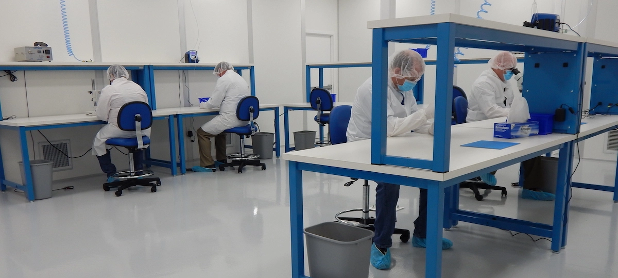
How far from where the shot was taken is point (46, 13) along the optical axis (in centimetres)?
449

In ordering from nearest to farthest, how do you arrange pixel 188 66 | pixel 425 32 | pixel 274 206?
pixel 425 32 → pixel 274 206 → pixel 188 66

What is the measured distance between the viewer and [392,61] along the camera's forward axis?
239 centimetres

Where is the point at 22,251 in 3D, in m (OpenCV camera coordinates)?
(-1.80, 0.70, 2.77)

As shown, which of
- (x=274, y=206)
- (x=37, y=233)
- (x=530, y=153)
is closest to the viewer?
(x=530, y=153)

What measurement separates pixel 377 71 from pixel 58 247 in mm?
2367

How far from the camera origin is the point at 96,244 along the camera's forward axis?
2881mm

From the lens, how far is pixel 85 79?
4.86 metres

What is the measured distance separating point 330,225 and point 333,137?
0.81m

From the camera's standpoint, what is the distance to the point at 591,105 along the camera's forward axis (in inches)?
152

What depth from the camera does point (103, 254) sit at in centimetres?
271

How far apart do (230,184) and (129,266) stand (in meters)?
1.97

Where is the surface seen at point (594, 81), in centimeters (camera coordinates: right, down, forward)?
(252, -51, 390)

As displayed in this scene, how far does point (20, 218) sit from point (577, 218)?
4245 mm

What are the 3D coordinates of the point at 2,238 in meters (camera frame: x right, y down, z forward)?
(-2.10, 0.68, 3.03)

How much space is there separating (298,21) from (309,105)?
196 centimetres

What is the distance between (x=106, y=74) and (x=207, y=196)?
6.78ft

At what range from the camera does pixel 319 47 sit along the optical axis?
304 inches

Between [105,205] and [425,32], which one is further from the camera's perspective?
[105,205]

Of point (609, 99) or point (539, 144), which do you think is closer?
point (539, 144)

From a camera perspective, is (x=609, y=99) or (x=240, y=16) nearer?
(x=609, y=99)

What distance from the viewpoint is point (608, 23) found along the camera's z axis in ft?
17.4

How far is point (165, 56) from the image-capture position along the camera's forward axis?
5492mm
